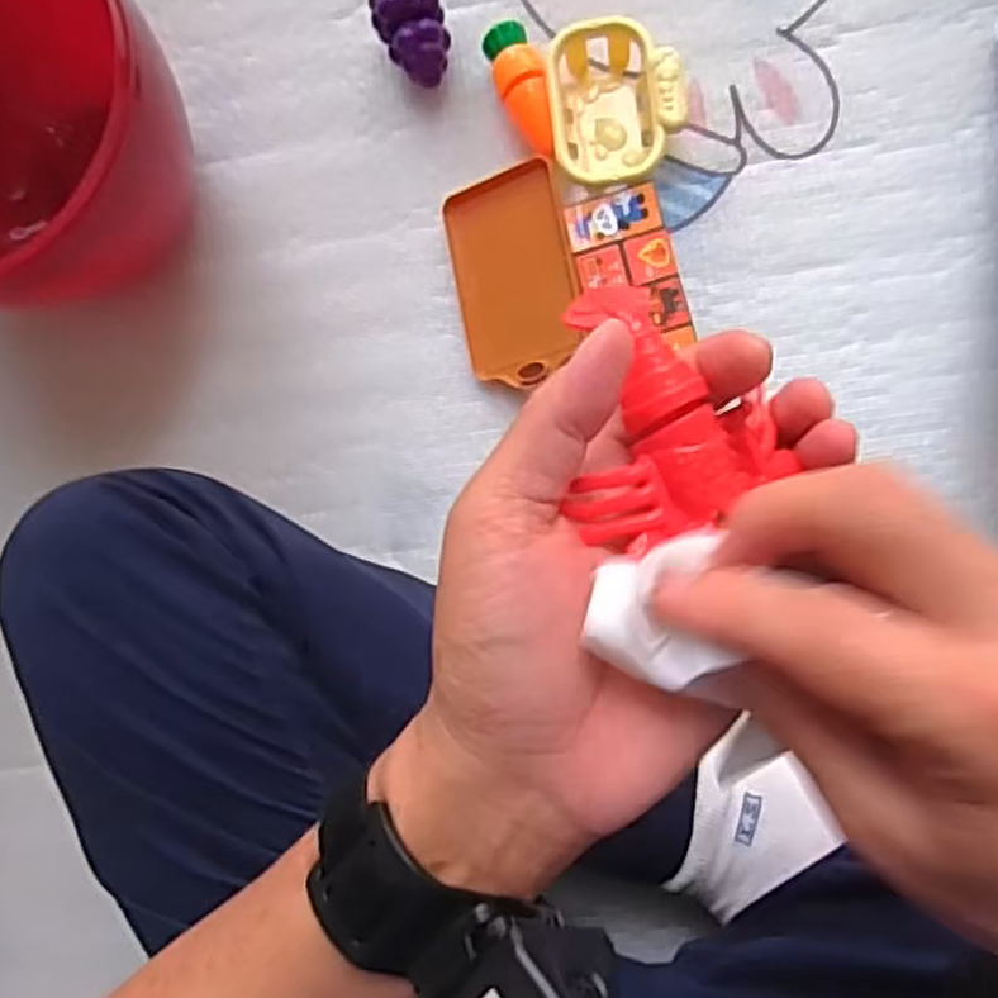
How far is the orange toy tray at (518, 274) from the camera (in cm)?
54.6
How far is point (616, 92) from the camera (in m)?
0.516
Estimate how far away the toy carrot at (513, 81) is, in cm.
54.2
